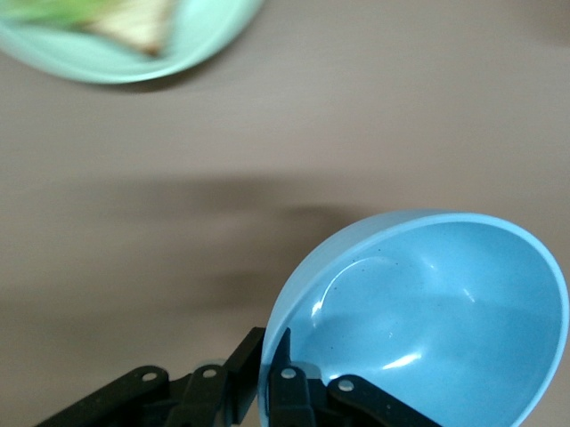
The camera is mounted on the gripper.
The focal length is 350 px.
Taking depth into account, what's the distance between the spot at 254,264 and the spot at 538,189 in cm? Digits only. 24.5
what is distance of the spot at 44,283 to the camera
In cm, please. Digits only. 26.2
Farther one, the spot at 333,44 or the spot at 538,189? spot at 538,189
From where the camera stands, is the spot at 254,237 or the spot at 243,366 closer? spot at 243,366
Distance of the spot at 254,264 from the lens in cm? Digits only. 27.5
